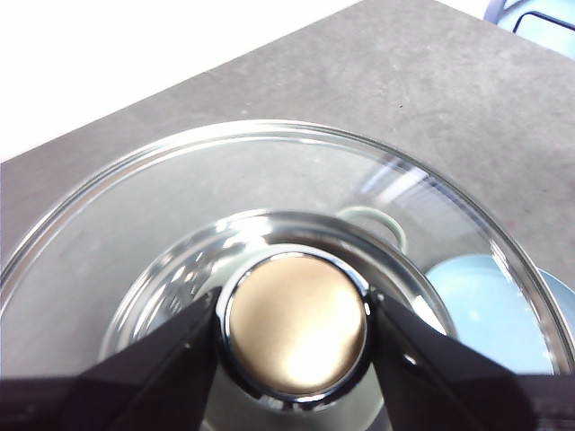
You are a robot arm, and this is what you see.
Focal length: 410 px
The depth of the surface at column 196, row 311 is 11 cm.
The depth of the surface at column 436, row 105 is 68 cm.
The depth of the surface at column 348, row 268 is 12 cm.
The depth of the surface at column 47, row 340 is 41 cm.
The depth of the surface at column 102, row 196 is 19 cm.
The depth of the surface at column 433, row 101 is 69 cm.
